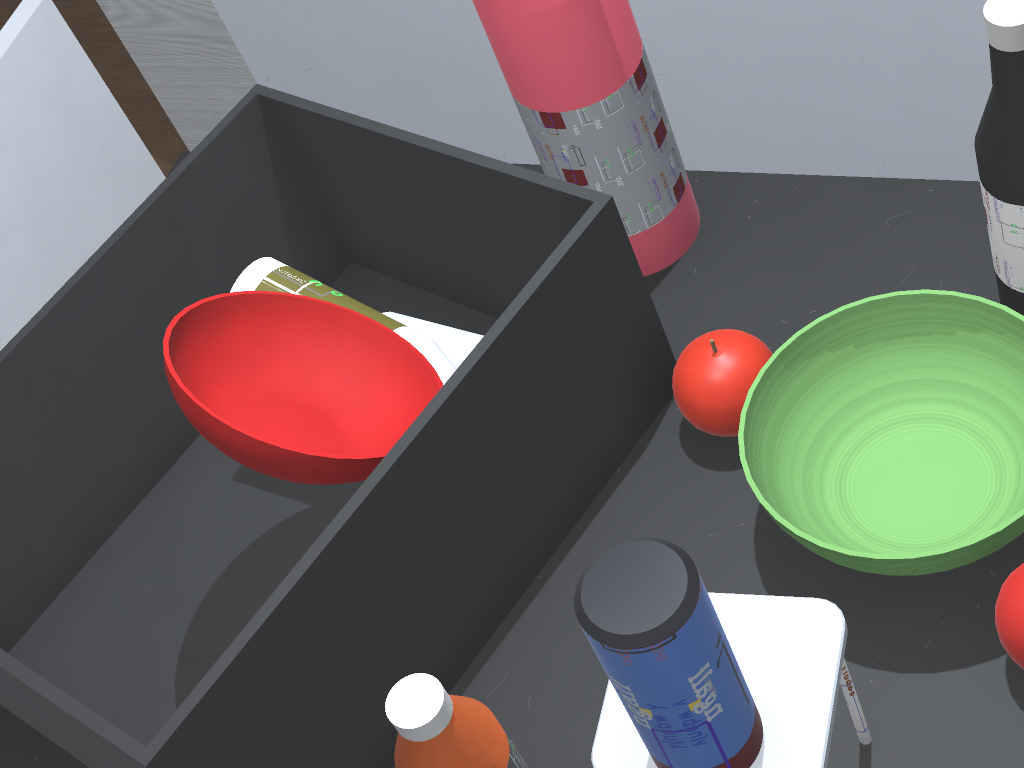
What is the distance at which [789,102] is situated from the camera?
4.372 ft

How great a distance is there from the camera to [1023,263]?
3.309 ft

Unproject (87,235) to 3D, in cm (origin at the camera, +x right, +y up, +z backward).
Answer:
(-34.1, 11.9, -142.0)

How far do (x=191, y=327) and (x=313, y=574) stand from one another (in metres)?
0.189

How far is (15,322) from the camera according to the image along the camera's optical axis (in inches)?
53.40

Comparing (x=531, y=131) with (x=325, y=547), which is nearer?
(x=325, y=547)

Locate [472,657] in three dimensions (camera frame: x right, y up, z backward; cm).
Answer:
(-2.3, -16.0, -103.6)

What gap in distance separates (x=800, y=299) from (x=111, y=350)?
1.457 feet

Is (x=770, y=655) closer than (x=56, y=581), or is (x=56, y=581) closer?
(x=770, y=655)

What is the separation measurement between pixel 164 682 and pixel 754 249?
47.2 cm

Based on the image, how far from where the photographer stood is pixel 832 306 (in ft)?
3.679

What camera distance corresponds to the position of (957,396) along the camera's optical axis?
1.032m

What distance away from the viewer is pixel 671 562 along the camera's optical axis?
720 millimetres

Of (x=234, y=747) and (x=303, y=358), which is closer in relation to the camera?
(x=234, y=747)

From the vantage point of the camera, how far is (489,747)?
0.866 metres

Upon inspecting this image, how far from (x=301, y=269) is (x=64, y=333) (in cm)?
20.1

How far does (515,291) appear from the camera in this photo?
45.39 inches
